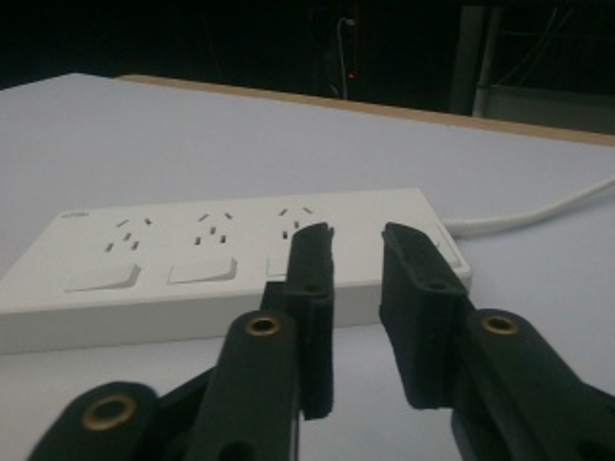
Can you tell how far the point at 51,151 is from the camera?
A) 39.8 centimeters B) 4.4 centimeters C) 9.2 centimeters D) 19.1 centimeters
A)
From this vantage point, how far off is the point at 405,60?
A) 293.8 centimeters B) 129.7 centimeters C) 86.2 centimeters D) 195.2 centimeters
D)
how far away is the point at 457,373 from the camera in this shot
A) 11.2 centimeters B) 7.5 centimeters
B)
Straight-line distance, the point at 51,151 to the point at 508,207?
A) 21.9 centimeters B) 40.1 centimeters
B)
Need depth of the point at 508,207 from the camera.
A) 49.9 centimeters B) 28.1 centimeters
B)
